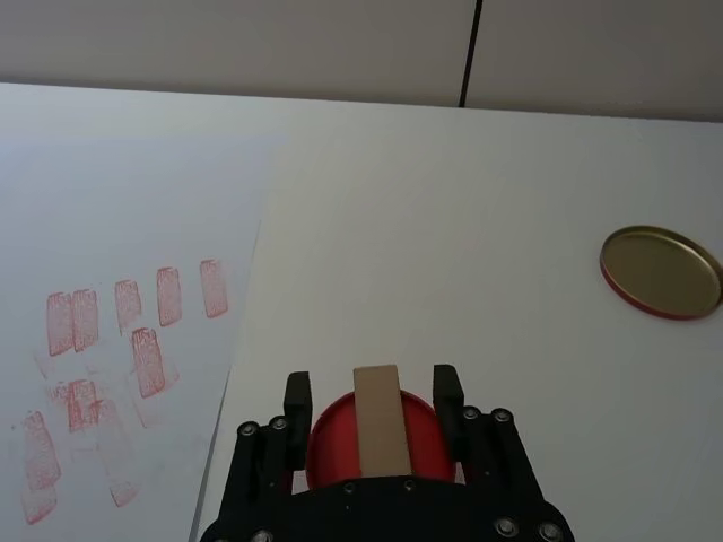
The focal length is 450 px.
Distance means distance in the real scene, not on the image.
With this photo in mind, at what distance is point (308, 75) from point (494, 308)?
25.1 cm

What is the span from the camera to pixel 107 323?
240 mm

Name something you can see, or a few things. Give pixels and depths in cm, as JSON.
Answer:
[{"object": "paper", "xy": [125, 227], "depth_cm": 28.5}, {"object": "gold round lid", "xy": [661, 271], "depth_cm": 25.4}, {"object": "stamp", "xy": [382, 420], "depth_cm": 15.6}]

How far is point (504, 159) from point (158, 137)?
261mm

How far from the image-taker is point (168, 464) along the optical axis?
194 mm

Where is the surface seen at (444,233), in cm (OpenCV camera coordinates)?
(5.3, -2.4, 28.0)

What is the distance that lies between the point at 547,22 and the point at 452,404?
0.962 ft

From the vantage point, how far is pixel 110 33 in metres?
0.36

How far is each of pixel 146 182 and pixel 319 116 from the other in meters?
0.14

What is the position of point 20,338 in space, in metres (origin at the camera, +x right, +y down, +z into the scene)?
(-0.180, 0.036, 0.234)

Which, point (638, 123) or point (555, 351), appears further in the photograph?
point (638, 123)

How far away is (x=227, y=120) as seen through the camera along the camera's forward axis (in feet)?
1.16

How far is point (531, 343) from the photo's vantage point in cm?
23.1

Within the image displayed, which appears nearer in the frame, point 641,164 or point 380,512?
point 380,512

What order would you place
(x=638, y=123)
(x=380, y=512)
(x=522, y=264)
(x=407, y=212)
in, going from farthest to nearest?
(x=638, y=123) > (x=407, y=212) > (x=522, y=264) > (x=380, y=512)

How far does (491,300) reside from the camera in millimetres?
248

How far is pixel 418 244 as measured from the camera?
0.899 feet

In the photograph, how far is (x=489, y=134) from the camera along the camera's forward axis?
0.34 metres
